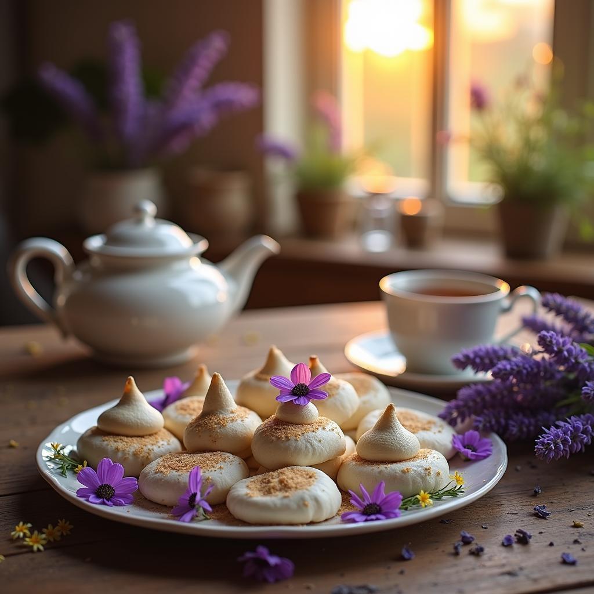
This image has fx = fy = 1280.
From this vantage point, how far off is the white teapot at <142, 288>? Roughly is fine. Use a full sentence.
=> The camera sees the white teapot at <142, 288> at a depth of 1012 mm.
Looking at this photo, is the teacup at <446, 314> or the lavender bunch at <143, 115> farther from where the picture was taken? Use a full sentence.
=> Between the teacup at <446, 314> and the lavender bunch at <143, 115>, the more distant from the lens is the lavender bunch.
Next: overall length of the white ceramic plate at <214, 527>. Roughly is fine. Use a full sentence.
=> The estimate for the length of the white ceramic plate at <214, 527> is 258 mm.
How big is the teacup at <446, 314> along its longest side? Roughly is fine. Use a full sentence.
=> Along its longest axis, the teacup at <446, 314> measures 118 mm.
